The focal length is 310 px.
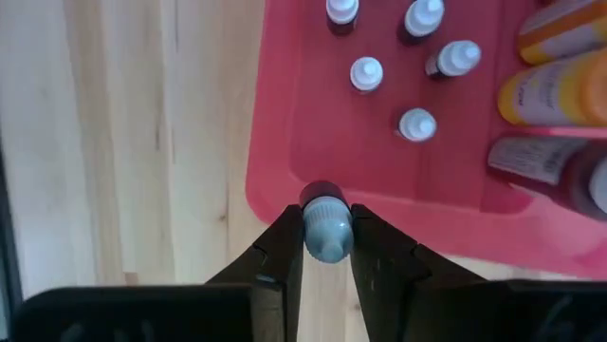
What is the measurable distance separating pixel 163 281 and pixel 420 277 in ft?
0.776

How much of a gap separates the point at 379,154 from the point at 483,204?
7.7cm

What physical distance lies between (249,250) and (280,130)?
15.0cm

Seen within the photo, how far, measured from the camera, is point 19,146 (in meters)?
0.242

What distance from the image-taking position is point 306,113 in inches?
8.28

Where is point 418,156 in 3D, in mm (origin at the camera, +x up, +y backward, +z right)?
(9, -206, 78)

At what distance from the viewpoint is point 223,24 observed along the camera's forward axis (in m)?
0.209

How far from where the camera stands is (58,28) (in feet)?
0.733

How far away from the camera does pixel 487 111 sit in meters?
0.196

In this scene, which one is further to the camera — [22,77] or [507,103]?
[22,77]

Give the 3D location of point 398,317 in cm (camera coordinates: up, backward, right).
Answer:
(-3.2, -6.7, 2.1)

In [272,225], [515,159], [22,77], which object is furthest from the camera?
[22,77]

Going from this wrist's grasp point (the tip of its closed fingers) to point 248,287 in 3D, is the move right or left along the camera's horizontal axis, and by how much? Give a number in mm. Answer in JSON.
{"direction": "left", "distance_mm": 17}

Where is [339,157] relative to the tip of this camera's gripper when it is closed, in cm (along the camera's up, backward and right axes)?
(2.7, -10.3, 1.5)

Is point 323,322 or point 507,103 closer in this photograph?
point 507,103

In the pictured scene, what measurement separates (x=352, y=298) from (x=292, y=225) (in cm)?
16.6

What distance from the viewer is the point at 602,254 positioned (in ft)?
0.509

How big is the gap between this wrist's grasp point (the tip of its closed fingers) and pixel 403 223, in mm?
122

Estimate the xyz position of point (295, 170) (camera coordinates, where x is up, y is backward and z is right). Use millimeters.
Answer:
(0, -217, -4)

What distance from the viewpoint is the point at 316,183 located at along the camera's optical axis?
12.8 centimetres

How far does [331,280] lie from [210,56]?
0.182 meters

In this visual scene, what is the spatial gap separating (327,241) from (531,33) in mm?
177

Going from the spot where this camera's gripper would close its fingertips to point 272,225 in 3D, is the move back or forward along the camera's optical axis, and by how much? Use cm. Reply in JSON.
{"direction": "back", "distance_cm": 2.2}

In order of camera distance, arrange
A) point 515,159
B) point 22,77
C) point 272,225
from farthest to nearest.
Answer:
point 22,77
point 515,159
point 272,225

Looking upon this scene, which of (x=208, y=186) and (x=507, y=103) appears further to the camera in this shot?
(x=208, y=186)

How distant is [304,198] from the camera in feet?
0.380

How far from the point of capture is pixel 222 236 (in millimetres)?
232
